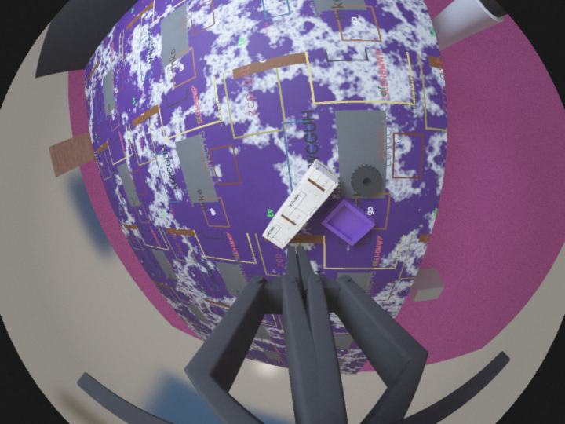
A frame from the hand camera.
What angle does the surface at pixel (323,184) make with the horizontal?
0°

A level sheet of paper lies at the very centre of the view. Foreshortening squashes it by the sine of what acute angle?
58°

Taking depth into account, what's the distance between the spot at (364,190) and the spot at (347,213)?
5.4 centimeters

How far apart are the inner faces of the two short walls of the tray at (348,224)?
6.2 centimeters

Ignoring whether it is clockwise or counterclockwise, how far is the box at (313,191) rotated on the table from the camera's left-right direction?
58°

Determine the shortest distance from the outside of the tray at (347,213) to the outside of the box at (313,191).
3.0 centimeters

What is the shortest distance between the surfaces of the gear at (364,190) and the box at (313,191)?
2.3 centimeters

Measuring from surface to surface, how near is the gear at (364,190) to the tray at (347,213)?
1.9 centimeters

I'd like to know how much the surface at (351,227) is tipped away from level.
0°

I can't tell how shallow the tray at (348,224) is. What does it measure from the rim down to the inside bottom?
1.1 centimeters

